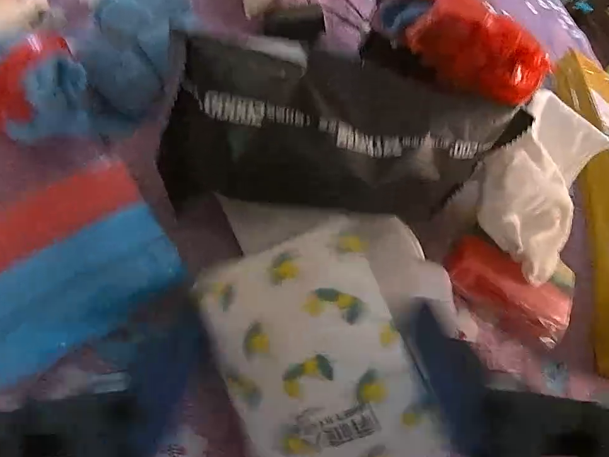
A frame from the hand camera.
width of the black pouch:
4.9 cm
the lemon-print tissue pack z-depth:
9.7 cm
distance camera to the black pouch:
10.6 cm
